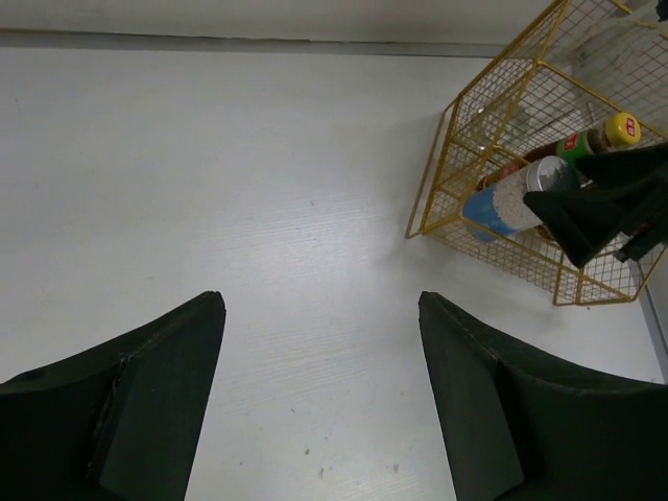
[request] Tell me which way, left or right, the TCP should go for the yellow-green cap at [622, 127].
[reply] right
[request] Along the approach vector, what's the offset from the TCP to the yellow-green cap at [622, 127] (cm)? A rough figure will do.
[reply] 24 cm
